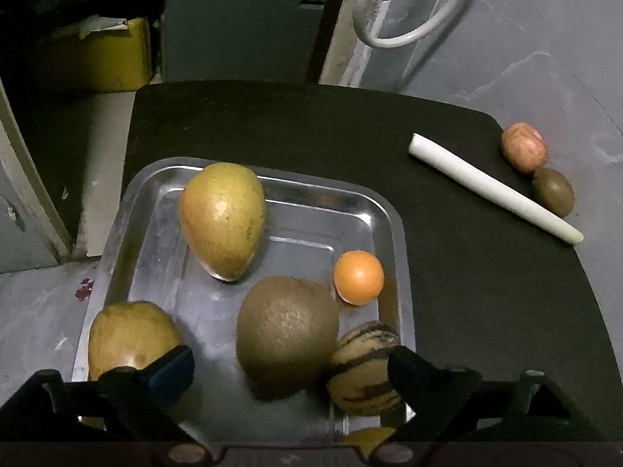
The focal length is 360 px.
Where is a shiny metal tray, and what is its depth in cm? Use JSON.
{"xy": [317, 219], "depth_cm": 26.6}
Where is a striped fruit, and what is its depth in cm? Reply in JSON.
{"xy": [360, 389], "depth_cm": 17.0}
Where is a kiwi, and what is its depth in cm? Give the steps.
Location: (288, 322)
Edge pixels: (285, 397), (288, 277)
Apparent size = sqrt((288 - 285)**2 + (397 - 277)**2) = 120 px
Real size ~ 6.4 cm
Distance from the camera = focal length * real size / apparent size = 360 * 6.4 / 120 = 19.2 cm
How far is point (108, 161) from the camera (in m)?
1.12
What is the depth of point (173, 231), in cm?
23.8
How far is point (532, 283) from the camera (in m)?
0.29
